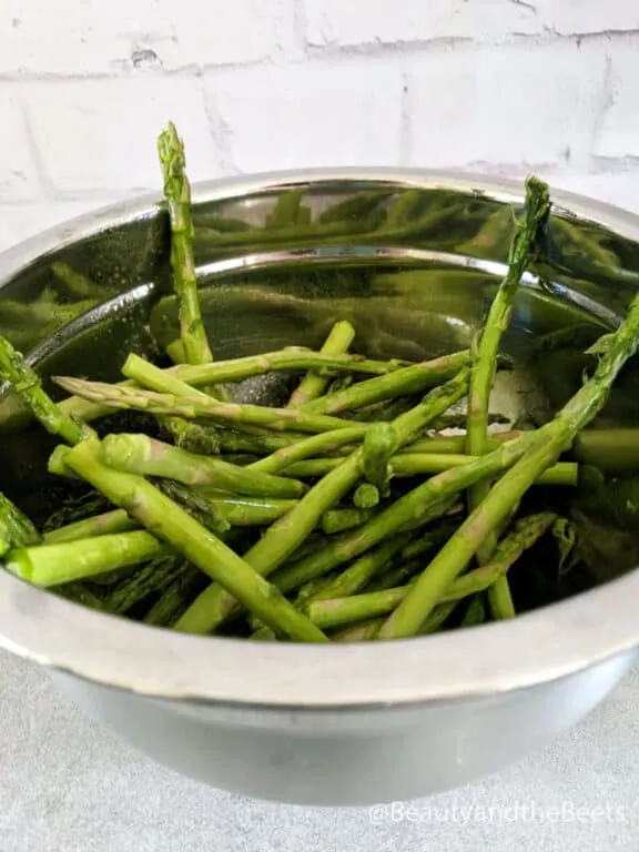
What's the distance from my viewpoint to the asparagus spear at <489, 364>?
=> Depth: 18.5in.
